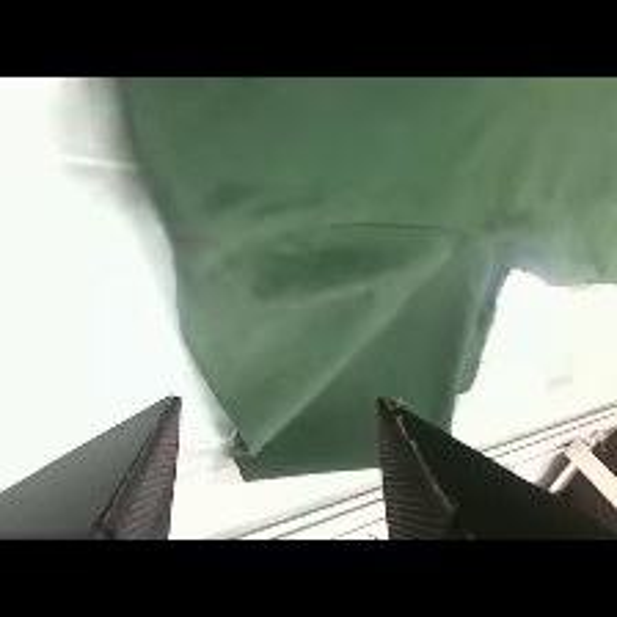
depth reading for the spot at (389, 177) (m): 0.244
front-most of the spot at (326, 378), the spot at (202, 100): spot at (202, 100)
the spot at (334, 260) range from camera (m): 0.254
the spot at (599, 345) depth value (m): 0.520
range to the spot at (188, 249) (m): 0.207
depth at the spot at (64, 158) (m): 0.166
